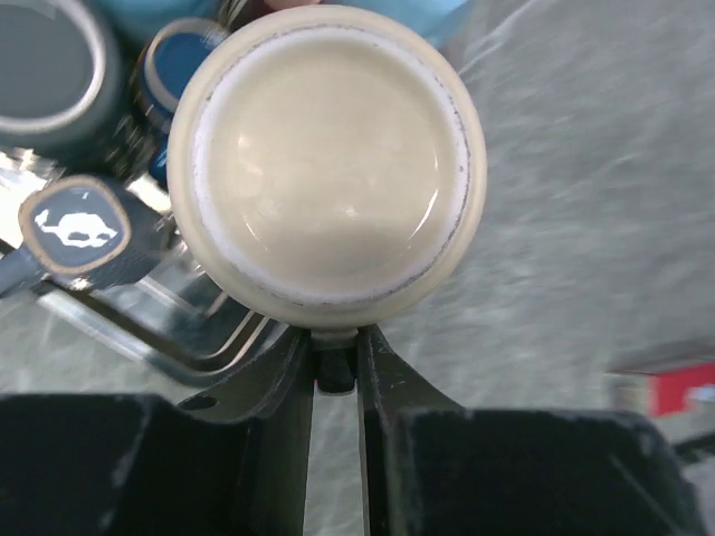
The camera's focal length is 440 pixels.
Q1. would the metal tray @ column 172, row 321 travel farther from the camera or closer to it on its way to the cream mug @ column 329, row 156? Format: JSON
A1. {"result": "closer"}

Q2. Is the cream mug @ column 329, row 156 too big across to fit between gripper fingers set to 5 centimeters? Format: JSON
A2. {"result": true}

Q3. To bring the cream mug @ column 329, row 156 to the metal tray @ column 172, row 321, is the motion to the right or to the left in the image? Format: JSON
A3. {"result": "left"}

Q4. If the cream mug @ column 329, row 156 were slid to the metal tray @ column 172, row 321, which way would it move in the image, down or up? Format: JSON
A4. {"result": "down"}

